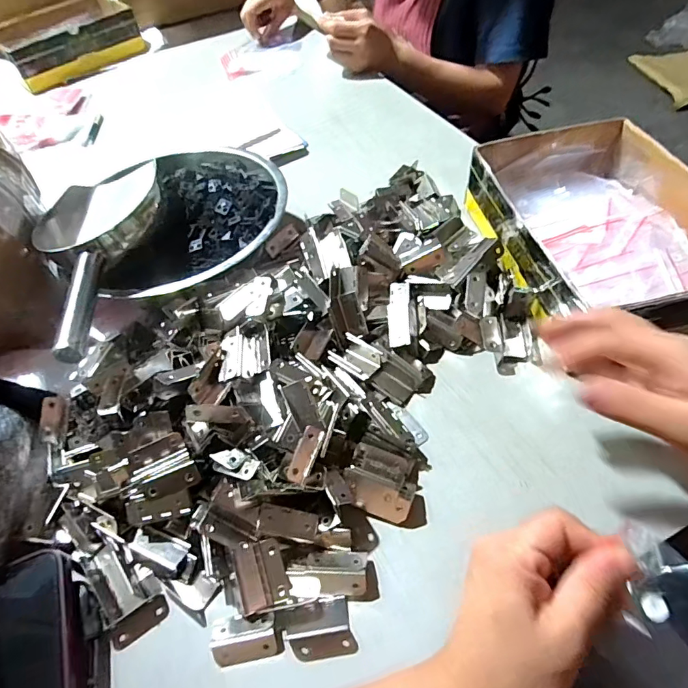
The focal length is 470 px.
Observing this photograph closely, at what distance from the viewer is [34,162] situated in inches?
26.69

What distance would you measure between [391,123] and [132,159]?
379mm

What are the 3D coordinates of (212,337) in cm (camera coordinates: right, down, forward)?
(-11.0, -0.5, 39.1)

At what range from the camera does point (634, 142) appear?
0.49 m

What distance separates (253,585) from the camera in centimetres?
31.0

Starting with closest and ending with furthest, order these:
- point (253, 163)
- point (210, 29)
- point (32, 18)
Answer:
point (253, 163) → point (32, 18) → point (210, 29)

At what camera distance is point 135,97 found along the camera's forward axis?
2.702 feet

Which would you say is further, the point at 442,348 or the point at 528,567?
the point at 442,348

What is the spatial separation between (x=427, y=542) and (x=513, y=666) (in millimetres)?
117

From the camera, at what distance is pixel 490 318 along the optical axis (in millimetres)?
427

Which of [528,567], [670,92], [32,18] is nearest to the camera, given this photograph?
[528,567]

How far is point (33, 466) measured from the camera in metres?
0.39

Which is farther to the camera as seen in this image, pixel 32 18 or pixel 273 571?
pixel 32 18

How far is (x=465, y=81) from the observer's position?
84.6 centimetres

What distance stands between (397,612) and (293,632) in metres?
0.07

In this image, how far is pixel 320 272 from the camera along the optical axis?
0.45 m

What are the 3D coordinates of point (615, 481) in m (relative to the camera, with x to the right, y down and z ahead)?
(0.201, 0.102, 0.341)

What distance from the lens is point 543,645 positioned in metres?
0.22

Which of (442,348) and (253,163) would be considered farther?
(253,163)

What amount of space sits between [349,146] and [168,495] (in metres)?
0.53

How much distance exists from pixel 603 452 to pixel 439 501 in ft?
0.44

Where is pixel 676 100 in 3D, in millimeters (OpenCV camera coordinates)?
(1456, -1065, 2068)

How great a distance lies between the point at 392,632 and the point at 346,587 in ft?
0.13
